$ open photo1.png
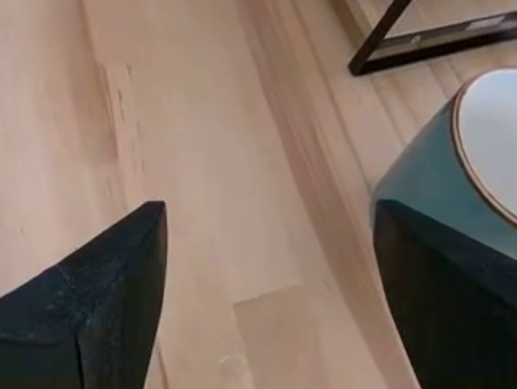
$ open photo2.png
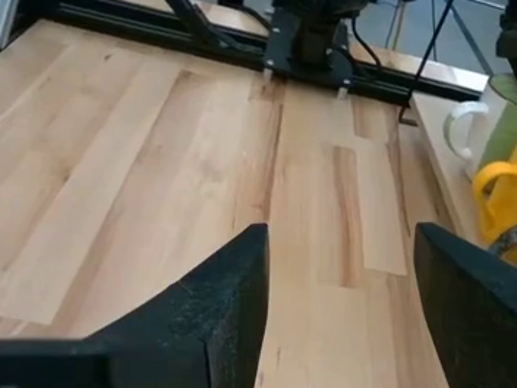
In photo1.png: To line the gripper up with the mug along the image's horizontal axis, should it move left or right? Right.
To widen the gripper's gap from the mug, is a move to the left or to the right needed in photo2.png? Left.
